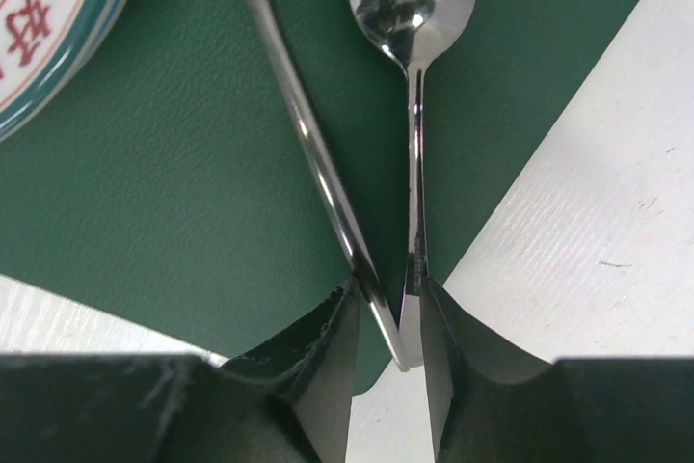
The along-axis distance from the fingertips to the knife seen at <306, 135> works out to 2.5 cm.
Relative to my fingers, the knife seen at <306, 135> is on my left.
The spoon seen at <413, 30> lies ahead of the gripper tips, along the gripper axis, by 3.8 cm.
